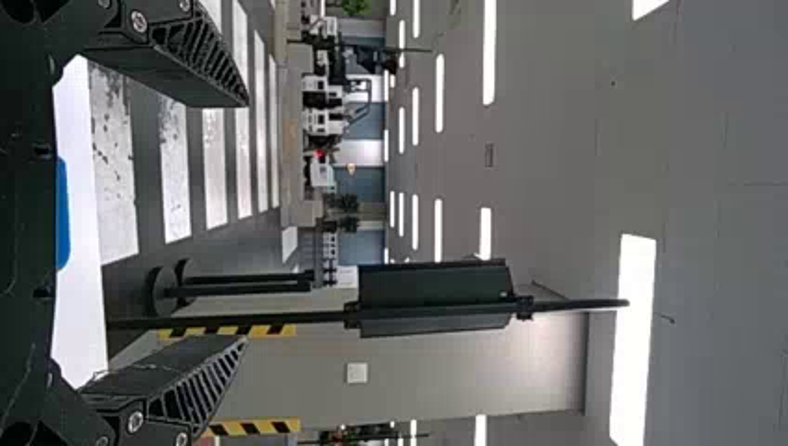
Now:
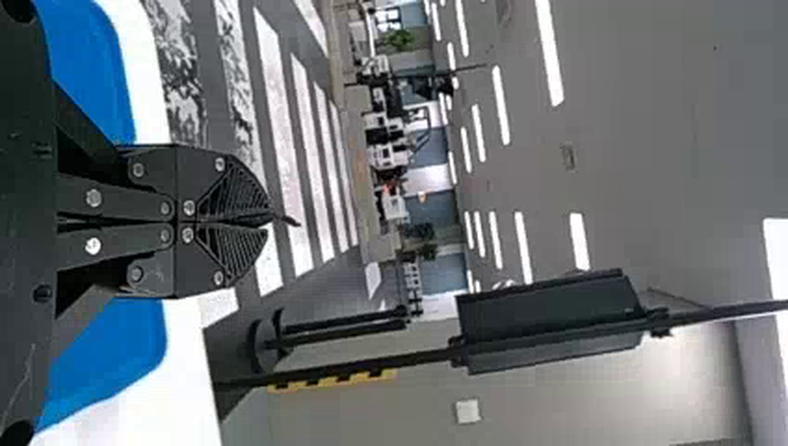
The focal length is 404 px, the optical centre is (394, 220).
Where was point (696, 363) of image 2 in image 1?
[554, 347]
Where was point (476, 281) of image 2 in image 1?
[392, 260]
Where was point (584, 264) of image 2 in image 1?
[486, 255]
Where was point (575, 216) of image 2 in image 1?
[485, 210]
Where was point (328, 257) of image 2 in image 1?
[244, 214]
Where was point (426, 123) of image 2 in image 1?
[367, 96]
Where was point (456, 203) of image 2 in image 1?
[384, 181]
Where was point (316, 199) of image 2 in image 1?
[240, 154]
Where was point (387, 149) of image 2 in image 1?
[323, 115]
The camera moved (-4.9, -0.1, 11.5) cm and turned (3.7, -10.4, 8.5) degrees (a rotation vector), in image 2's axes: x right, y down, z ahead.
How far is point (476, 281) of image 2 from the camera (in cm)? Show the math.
In image 1: (392, 260)
Lens distortion: small
Corrected for the turn = (392, 260) rotated by (-3.7, 10.4, -8.5) degrees = (474, 282)
Disparity in x = 474 − 476 = -2 px, too small to triangulate
Estimated depth ≈ 1097.4 cm
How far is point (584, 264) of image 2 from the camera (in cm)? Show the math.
In image 1: (486, 255)
Lens distortion: small
Corrected for the turn = (486, 255) rotated by (-3.7, 10.4, -8.5) degrees = (575, 264)
Disparity in x = 575 − 584 = -9 px, too small to triangulate
Estimated depth ≈ 402.9 cm
